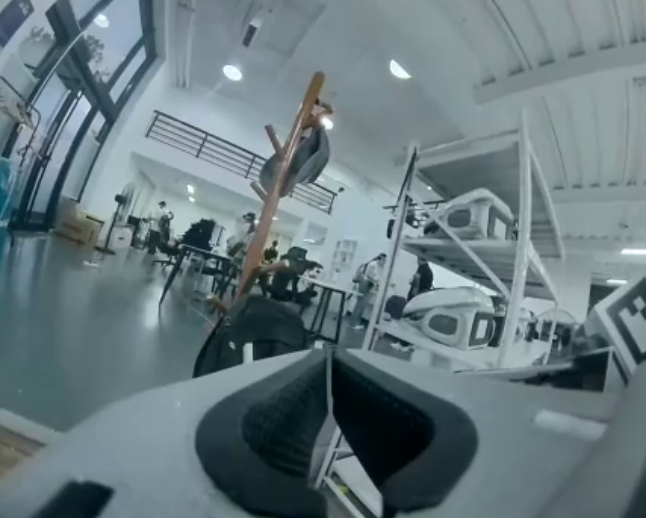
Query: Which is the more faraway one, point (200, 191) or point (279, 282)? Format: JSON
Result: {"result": "point (200, 191)"}
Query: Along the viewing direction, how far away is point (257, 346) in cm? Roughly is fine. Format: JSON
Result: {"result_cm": 48}
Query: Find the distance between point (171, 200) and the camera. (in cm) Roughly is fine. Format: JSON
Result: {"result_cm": 571}
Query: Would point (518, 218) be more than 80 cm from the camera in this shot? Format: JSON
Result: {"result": true}
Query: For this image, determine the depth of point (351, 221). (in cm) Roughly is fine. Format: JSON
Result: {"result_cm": 615}
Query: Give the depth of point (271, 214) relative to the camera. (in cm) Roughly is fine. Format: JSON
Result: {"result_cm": 53}
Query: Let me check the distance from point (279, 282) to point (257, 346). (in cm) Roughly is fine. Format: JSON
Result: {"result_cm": 289}
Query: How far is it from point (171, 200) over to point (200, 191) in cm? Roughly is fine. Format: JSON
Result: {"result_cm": 86}
